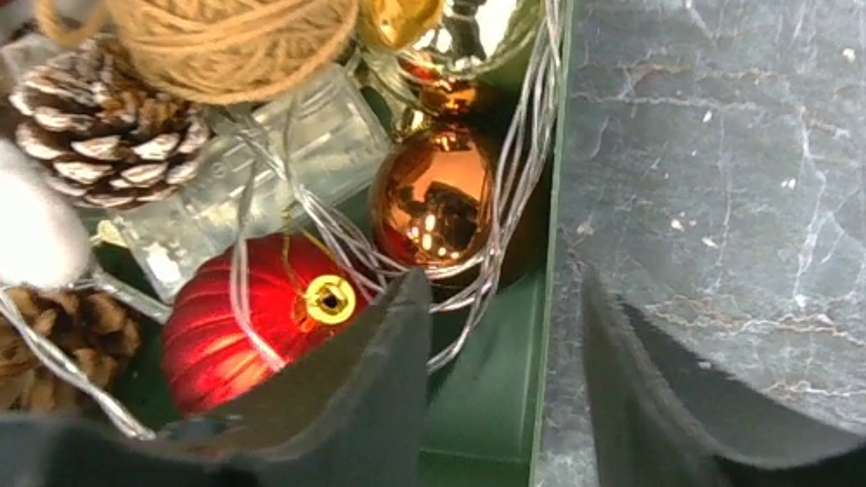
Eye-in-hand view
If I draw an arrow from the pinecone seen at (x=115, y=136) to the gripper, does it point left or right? Right
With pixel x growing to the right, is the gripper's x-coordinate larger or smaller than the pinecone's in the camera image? Larger
